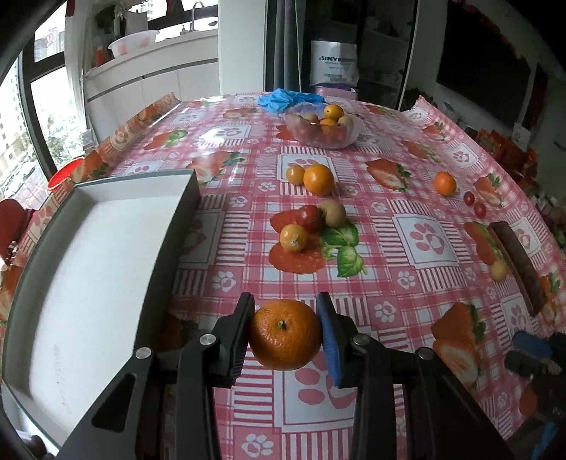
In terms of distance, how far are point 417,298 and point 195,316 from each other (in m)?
0.180

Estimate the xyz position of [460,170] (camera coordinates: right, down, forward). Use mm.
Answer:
(365, -150, 328)

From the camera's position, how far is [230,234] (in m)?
0.195

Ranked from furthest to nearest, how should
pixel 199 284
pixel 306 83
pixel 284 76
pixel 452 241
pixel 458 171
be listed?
pixel 306 83, pixel 284 76, pixel 458 171, pixel 452 241, pixel 199 284

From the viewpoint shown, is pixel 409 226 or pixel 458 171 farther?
pixel 458 171

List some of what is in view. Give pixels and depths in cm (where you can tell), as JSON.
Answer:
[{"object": "clear bowl", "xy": [322, 128]}, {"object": "big table", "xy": [417, 234], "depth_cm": 20.5}, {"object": "white tray", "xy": [88, 269]}, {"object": "orange", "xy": [285, 333], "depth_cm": 9.0}]

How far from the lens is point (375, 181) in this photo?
0.263m

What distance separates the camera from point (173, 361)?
0.216 ft

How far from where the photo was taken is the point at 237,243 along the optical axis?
0.618 ft

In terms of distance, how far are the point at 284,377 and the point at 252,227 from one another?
132mm

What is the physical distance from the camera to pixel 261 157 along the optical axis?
0.936 ft

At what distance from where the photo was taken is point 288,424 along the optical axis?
10.1cm

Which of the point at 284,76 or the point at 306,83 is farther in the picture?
the point at 306,83

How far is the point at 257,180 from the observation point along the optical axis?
0.250 m

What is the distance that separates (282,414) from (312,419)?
0.020 metres

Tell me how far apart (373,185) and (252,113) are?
323 millimetres

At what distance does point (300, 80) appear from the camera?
1.002 m

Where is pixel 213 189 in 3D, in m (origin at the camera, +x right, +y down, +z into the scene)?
(-0.084, -0.061, 0.238)
